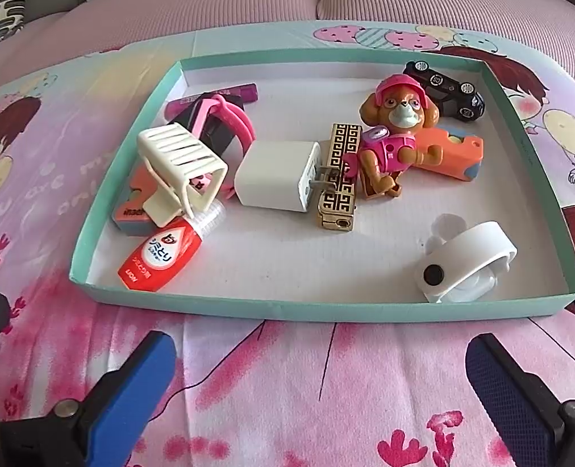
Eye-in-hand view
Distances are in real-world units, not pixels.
Input: Measure how far the spot at (110,380) and the spot at (128,28) are from each other. No need to be exact.
Output: 61 centimeters
Input: How far is the spot at (350,221) to the spot at (154,115)? No need to be exact.
Output: 19 centimeters
Input: Check whether the spot at (269,355) lies at a greater depth than the spot at (110,380).
Output: Yes
Input: Any idea how far the spot at (269,355) is from the spot at (573,80)? No need to be exact.
Output: 47 centimeters
Input: Looking at this photo, what's the depth of the spot at (350,221)? No need to be exact.
Output: 20 centimeters
Input: How far is the spot at (573,80) from me, looking through this camera? No need to be exact.
Output: 30 centimeters
